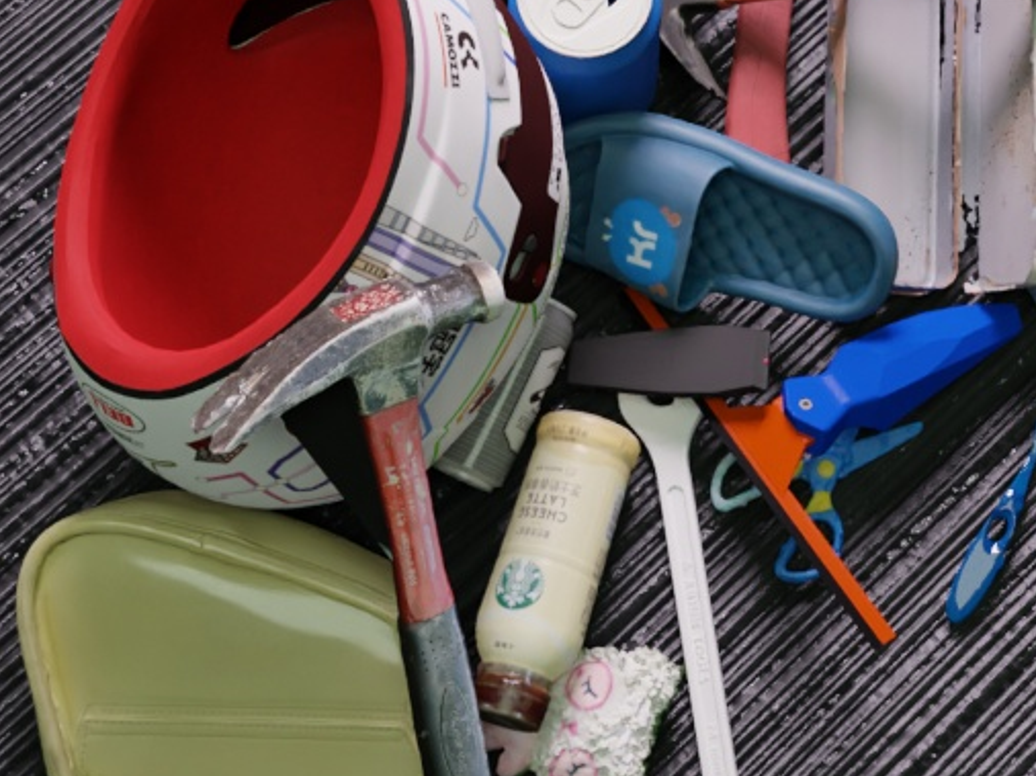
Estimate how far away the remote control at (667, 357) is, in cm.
101.7
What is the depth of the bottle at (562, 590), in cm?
98.0
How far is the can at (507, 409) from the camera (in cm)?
102.2
